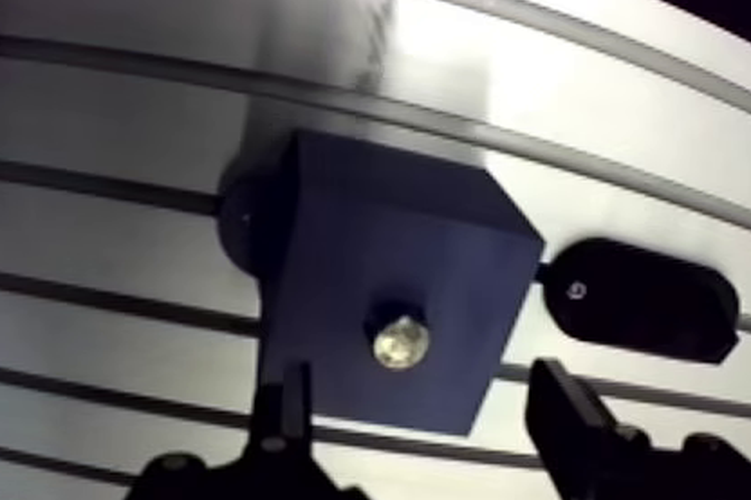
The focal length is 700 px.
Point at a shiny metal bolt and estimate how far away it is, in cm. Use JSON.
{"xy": [405, 338], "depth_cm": 20.3}
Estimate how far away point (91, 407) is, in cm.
30.9
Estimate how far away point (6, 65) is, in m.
0.232
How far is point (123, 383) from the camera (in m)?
0.303
